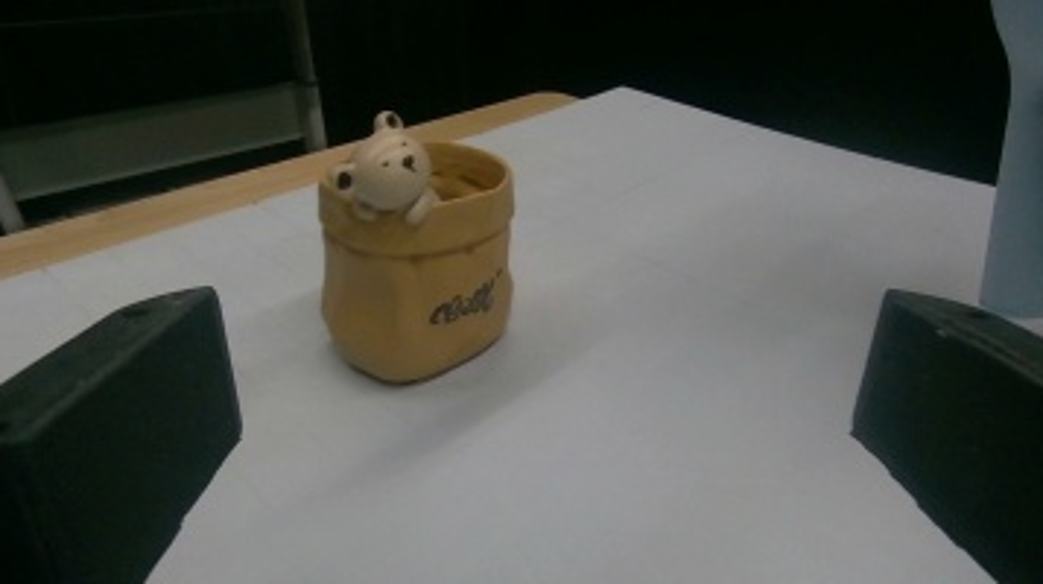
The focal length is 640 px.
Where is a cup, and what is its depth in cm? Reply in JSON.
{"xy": [416, 275], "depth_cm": 23.5}
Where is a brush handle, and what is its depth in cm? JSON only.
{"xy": [1032, 176], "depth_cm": 24.1}
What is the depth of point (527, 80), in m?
1.550
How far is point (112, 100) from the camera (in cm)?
143.9
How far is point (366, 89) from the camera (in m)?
2.193
